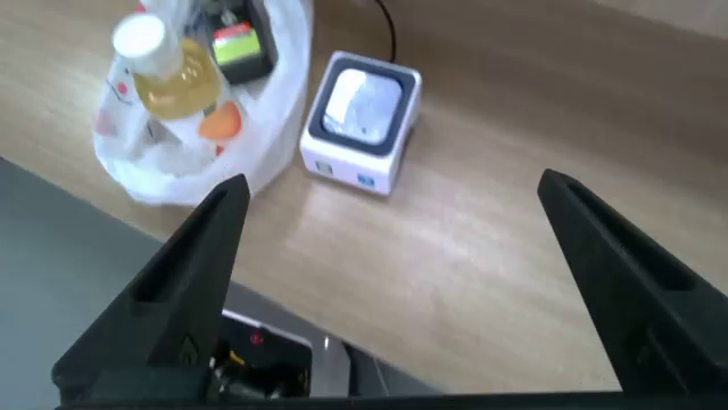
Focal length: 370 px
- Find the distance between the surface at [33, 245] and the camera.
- approx. 1234 mm
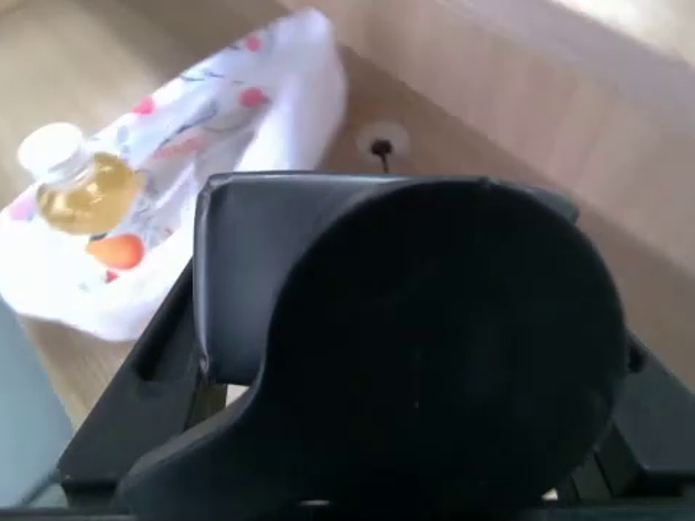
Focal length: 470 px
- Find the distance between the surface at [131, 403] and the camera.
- approx. 80 mm
